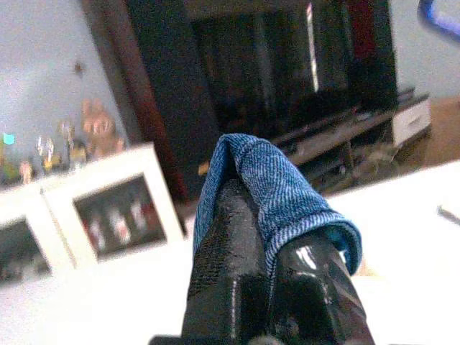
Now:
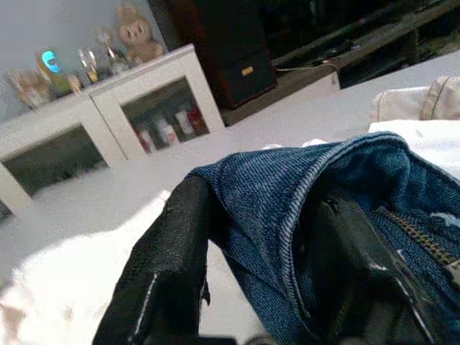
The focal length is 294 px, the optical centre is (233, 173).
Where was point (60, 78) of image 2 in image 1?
[12, 162]
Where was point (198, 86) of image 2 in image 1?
[154, 182]
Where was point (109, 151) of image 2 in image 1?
[52, 246]
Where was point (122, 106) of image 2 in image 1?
[74, 201]
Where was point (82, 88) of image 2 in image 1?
[33, 175]
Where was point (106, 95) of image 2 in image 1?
[59, 188]
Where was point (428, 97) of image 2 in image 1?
hidden
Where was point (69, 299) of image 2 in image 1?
out of view
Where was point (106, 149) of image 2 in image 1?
[49, 244]
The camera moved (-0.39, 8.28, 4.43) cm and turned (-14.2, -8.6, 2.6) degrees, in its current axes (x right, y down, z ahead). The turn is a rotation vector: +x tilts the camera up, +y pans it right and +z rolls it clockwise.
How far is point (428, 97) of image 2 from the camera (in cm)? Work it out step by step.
Match in image 1: hidden, so can't triangulate
Depth ≈ 34.1 cm
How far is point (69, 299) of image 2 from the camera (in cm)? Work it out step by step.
Match in image 1: out of view, so can't triangulate
Depth ≈ 30.2 cm
